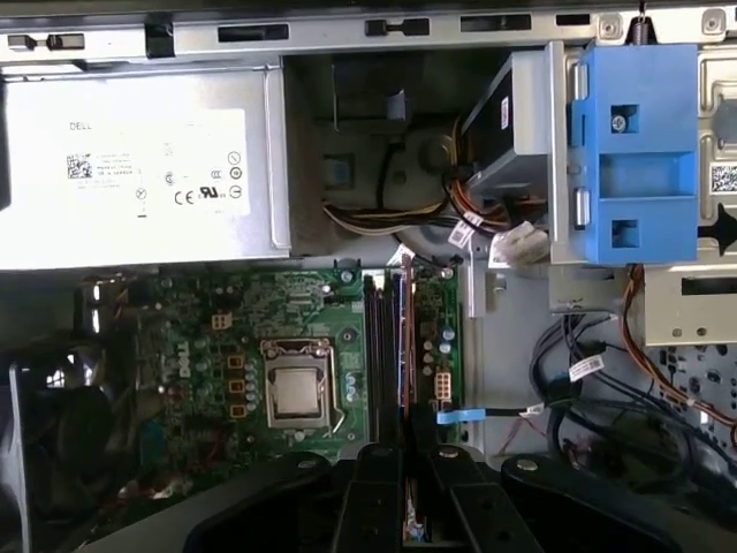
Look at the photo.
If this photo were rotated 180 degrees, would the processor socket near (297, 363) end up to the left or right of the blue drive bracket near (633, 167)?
Right.
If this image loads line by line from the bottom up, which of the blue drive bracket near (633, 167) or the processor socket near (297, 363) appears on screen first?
The processor socket.
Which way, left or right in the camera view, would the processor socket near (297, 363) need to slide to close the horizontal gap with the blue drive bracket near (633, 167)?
Right.
